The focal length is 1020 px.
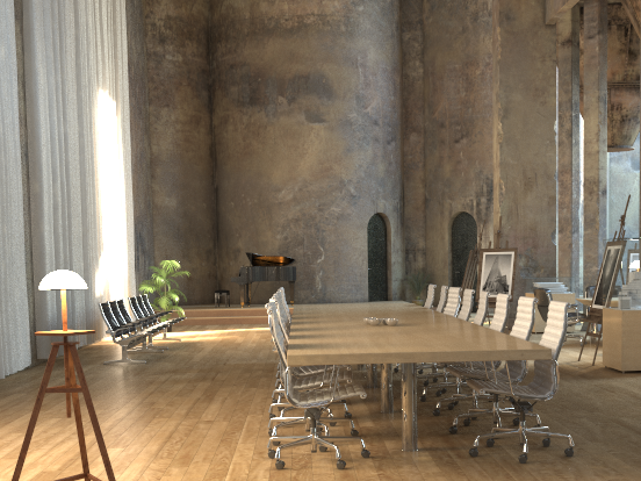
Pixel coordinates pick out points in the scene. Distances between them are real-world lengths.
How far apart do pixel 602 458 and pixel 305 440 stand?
194 cm

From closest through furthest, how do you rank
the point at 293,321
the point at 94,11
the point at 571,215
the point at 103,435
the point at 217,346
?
1. the point at 103,435
2. the point at 293,321
3. the point at 217,346
4. the point at 94,11
5. the point at 571,215

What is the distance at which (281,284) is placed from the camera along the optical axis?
2576cm

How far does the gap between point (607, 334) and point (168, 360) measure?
605cm

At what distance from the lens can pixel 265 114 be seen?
85.2 feet

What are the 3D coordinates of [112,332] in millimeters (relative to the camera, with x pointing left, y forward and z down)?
(2811, 13945, 1259)

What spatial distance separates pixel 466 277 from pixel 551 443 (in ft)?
40.7

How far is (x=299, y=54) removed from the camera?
25.8 metres

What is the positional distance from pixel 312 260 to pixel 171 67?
5920 millimetres

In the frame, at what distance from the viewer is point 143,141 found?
24.8m

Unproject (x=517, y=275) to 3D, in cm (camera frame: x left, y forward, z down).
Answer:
(-374, 1927, 67)

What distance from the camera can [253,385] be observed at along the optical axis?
437 inches

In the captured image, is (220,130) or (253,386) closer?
(253,386)

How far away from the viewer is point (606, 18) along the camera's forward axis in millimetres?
18704

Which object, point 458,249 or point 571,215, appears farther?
point 458,249

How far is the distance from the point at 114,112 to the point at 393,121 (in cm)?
908

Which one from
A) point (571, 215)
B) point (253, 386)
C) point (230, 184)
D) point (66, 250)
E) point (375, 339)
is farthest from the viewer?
point (230, 184)

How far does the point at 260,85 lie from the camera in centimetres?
2603

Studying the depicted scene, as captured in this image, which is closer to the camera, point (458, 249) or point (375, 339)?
point (375, 339)

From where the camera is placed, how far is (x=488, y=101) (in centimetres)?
2610

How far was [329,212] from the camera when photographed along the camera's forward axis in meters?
25.7

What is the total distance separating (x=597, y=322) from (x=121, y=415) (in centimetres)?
619

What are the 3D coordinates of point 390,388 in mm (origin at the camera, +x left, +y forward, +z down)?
(-608, 8769, 1283)
